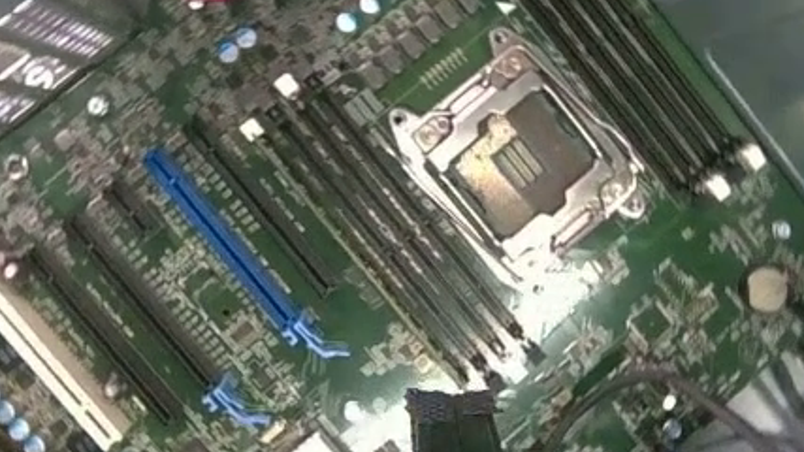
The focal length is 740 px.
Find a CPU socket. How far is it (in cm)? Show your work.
Position in the image: (513, 153)
Endpoints: (456, 220), (581, 100)
Span in pixels = sqrt((581 - 456)^2 + (220 - 100)^2) = 173 px
Actual span: about 7.6 cm
Depth = focal length * actual span / span in pixels = 740 * 7.6 / 173 = 32.5 cm
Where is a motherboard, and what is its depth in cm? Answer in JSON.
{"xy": [432, 157], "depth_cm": 31.5}
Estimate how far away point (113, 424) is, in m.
0.29
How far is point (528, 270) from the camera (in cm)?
32.3
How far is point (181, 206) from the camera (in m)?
0.30
